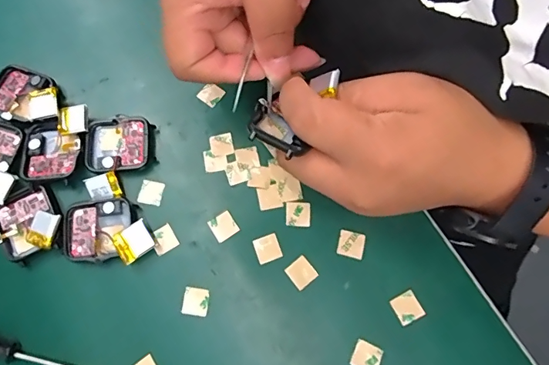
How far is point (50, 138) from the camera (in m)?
0.288
